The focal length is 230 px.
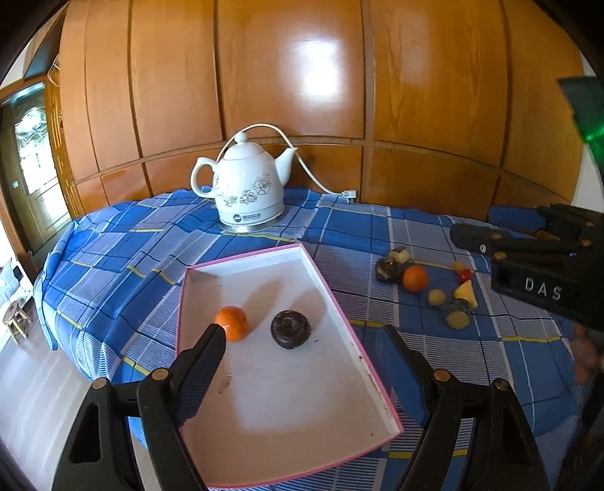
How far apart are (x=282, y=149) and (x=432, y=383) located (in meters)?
0.60

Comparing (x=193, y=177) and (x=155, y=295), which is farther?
(x=193, y=177)

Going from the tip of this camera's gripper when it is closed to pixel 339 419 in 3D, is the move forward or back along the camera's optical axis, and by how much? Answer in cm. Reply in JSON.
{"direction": "forward", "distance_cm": 5.1}

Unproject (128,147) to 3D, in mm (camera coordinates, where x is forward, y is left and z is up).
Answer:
(620, 657, 445)

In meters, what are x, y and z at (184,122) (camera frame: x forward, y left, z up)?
(0.545, 0.351, 0.427)

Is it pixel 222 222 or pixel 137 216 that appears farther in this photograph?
pixel 137 216

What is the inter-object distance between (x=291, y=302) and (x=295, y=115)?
17.89 inches

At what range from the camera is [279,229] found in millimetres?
460

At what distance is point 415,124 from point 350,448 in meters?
0.61

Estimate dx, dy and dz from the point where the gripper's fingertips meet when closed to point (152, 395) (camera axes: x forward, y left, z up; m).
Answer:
(-0.073, 0.050, -0.010)

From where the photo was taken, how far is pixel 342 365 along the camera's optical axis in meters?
0.23

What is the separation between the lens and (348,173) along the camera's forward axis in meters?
0.55

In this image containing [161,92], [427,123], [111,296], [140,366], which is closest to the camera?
[140,366]

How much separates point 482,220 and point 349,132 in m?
0.45

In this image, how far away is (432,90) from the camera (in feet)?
1.17

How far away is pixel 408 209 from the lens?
54.7 centimetres

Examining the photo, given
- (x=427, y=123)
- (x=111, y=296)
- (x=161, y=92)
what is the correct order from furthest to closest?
(x=161, y=92) > (x=427, y=123) > (x=111, y=296)

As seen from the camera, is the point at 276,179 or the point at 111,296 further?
the point at 276,179

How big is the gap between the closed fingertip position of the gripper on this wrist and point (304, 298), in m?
0.18

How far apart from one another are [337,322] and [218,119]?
60.2 centimetres

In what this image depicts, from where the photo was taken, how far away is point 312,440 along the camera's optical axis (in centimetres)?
16.7

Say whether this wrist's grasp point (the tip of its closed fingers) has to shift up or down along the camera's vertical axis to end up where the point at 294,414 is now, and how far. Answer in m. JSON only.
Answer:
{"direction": "down", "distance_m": 0.109}

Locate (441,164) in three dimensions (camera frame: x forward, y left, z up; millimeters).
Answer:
(465, -352, 248)

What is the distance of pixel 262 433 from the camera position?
0.17 metres

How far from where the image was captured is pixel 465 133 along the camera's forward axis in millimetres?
393

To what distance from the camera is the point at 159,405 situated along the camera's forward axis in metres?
0.05

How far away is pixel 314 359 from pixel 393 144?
0.51m
